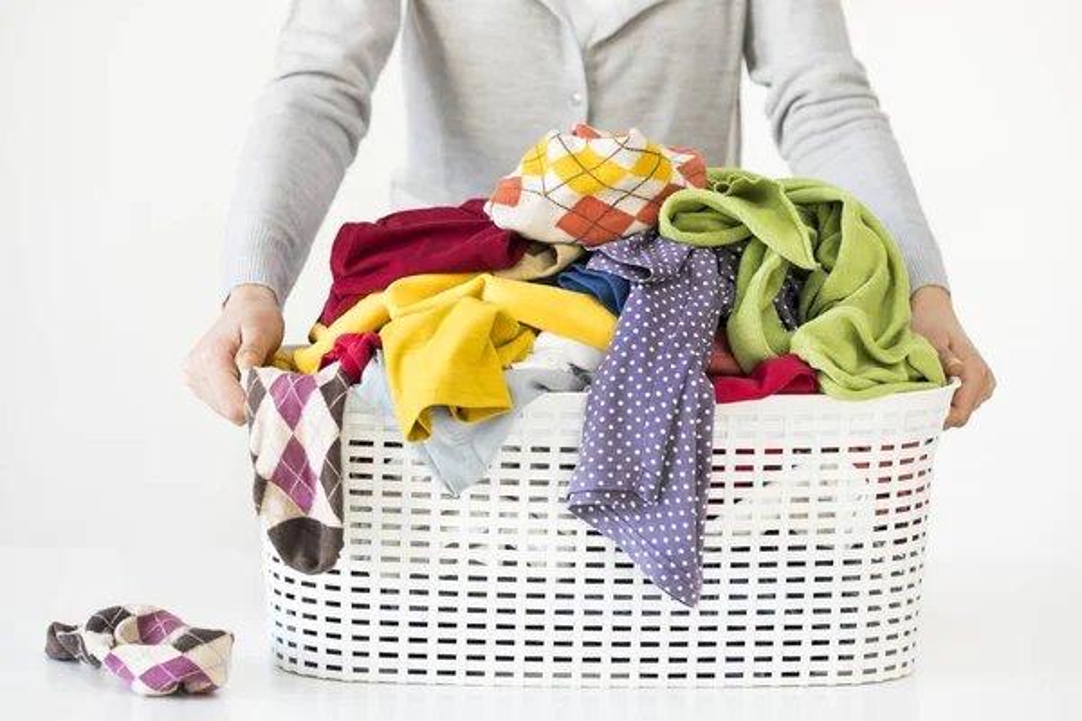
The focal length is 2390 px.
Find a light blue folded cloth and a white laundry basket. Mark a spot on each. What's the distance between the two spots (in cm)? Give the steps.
Light blue folded cloth: at (460, 438), depth ≈ 190.3 cm
White laundry basket: at (586, 593), depth ≈ 197.2 cm
Difference across the image ≈ 16.6 cm
Depth difference = 197.2 − 190.3 = 6.9 cm
Straight-line distance = √(difference across the image² + depth difference²) = √(16.6² + 6.9²) = 18.0 cm
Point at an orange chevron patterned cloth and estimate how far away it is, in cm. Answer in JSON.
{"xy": [592, 186], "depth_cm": 199.7}
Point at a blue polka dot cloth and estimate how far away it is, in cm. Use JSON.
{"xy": [655, 410], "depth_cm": 189.7}
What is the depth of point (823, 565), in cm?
198.8
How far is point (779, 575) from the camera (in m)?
1.977
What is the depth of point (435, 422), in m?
1.899
